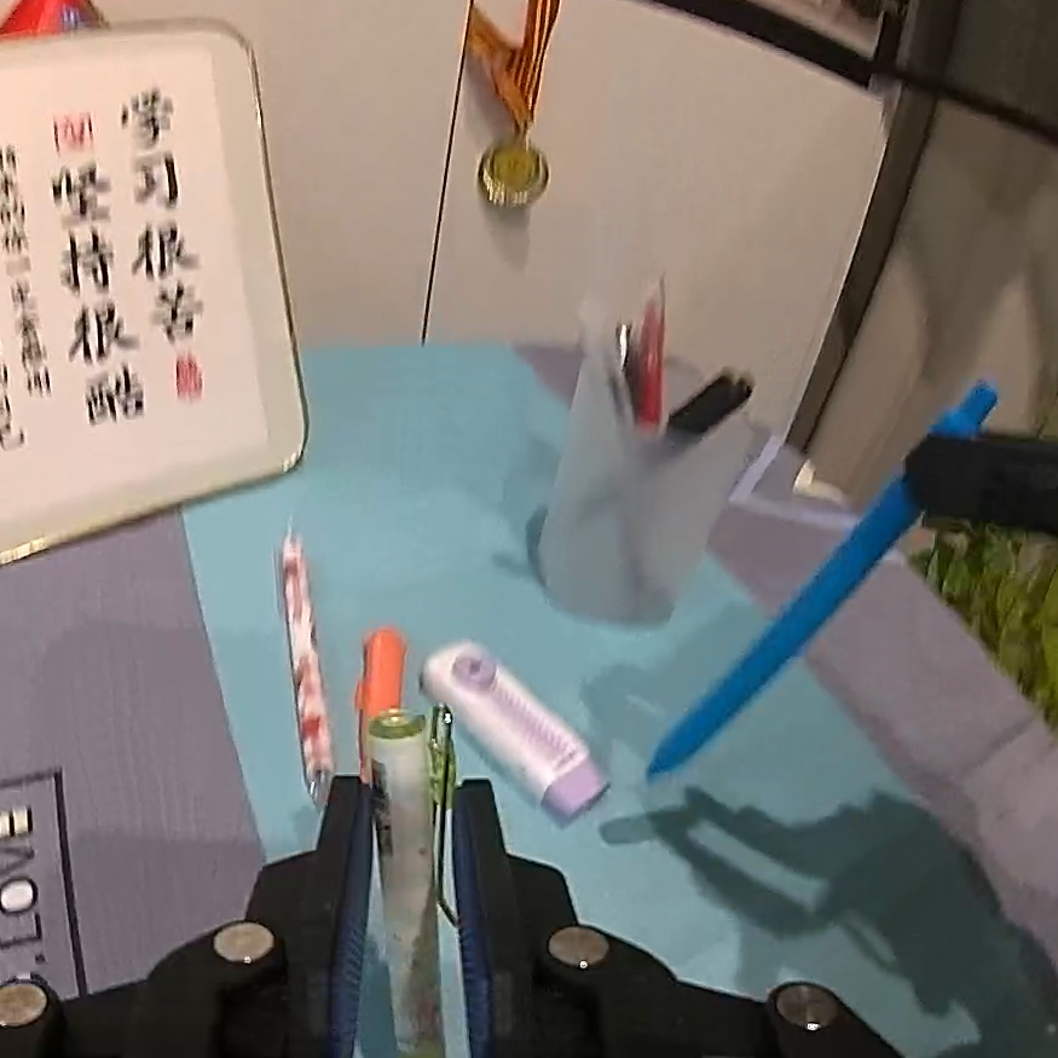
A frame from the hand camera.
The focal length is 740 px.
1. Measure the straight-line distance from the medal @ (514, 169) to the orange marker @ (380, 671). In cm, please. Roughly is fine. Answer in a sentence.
My estimate is 53 centimetres.
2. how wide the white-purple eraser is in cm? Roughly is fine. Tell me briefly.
3 centimetres or so.
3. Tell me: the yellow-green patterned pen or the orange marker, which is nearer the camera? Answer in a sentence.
It looks like the yellow-green patterned pen is nearer.
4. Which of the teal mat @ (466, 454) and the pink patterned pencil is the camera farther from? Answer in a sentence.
The teal mat sits farther back.
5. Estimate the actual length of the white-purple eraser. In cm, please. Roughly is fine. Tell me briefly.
around 8 centimetres
